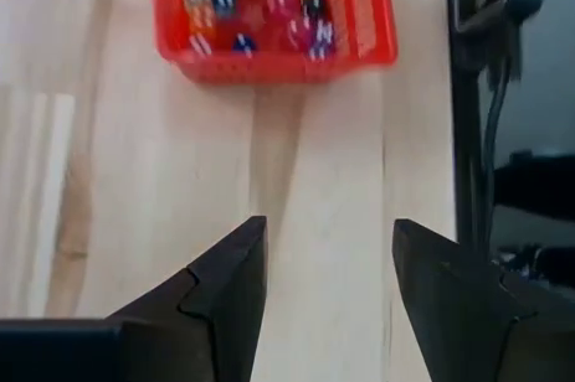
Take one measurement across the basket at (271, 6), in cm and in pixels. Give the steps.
Physical size ≈ 11.4 cm
Opposite edges: (154, 14), (391, 14)
Size in the image = 391 − 154 = 237 px
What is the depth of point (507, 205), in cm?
26.7
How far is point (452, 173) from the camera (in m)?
0.26
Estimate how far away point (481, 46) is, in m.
0.26
